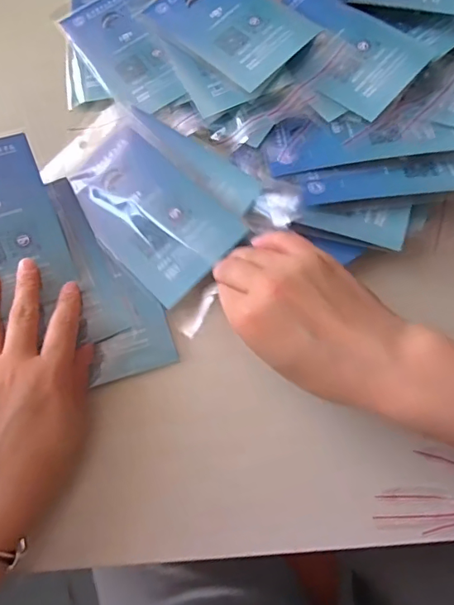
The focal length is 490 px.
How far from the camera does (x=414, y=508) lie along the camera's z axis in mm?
310

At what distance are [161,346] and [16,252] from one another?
122mm

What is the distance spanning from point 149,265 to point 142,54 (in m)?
0.194

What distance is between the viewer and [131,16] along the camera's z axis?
1.361 ft

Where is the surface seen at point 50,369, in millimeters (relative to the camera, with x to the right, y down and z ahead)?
(-105, 39, 284)

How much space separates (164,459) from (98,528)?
56 mm

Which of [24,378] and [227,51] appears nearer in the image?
[24,378]

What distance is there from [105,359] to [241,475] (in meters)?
0.116

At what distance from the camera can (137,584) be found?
19.01 inches

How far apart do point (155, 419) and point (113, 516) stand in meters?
0.063

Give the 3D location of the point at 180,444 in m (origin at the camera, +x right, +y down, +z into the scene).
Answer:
(-0.031, 0.093, 0.327)

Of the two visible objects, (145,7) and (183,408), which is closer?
(183,408)

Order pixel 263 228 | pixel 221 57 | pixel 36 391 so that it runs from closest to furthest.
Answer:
pixel 36 391 < pixel 263 228 < pixel 221 57

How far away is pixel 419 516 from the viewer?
308mm

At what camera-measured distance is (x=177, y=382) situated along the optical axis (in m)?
0.338

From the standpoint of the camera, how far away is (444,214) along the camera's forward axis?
365 mm

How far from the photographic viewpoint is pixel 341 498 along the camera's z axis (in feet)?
1.038

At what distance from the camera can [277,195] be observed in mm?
351

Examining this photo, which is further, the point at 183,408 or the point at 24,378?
the point at 183,408

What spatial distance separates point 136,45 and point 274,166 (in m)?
0.168

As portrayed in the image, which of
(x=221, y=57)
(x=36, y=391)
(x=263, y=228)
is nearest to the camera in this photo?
(x=36, y=391)

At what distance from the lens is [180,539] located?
30.3cm

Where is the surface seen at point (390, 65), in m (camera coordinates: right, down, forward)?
(0.125, -0.183, 0.381)
